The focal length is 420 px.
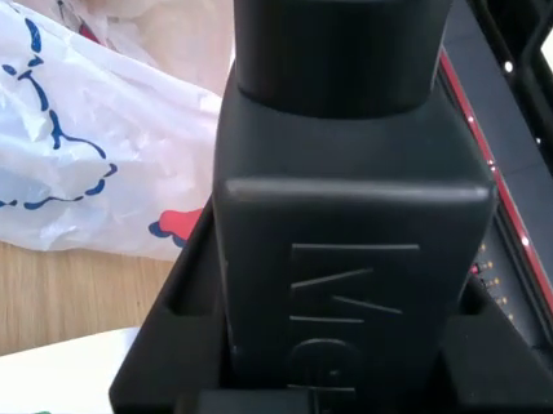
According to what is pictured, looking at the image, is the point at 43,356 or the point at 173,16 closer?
the point at 43,356

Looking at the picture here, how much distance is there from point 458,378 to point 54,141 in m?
0.124

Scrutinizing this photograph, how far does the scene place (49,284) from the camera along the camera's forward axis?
0.518ft

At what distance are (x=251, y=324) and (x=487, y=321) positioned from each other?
0.147 ft

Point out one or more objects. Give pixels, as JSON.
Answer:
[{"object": "bottle", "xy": [346, 232]}]

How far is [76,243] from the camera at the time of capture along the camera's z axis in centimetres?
16.0

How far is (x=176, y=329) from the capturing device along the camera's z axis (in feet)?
0.245

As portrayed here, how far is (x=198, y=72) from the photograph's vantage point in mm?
305

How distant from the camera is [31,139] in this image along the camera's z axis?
124mm

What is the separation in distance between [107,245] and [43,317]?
35 mm

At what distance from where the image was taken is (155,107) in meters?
0.148

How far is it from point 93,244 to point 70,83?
66 millimetres

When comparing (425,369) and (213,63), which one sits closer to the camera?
(425,369)

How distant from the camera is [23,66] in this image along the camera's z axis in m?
0.116

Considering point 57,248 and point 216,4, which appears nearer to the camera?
point 57,248

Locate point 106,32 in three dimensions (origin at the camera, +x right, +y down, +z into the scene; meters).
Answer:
(-0.108, -0.111, 0.265)

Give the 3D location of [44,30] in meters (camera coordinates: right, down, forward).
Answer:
(-0.065, -0.049, 0.117)

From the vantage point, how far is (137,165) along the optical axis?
0.486 ft
